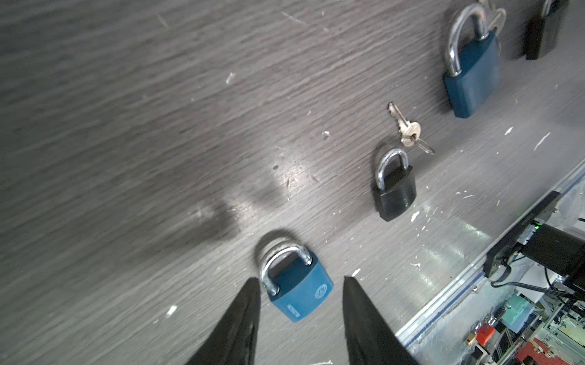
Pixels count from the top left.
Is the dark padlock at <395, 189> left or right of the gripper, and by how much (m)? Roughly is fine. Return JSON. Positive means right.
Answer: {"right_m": 0.07}
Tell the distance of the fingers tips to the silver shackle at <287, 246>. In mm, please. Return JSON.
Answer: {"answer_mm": 32}
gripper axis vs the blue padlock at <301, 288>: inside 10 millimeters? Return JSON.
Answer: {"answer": false}
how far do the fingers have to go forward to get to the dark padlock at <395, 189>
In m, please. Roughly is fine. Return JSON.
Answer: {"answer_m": 0.06}
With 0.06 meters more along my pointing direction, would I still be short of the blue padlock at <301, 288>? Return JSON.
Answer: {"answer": false}
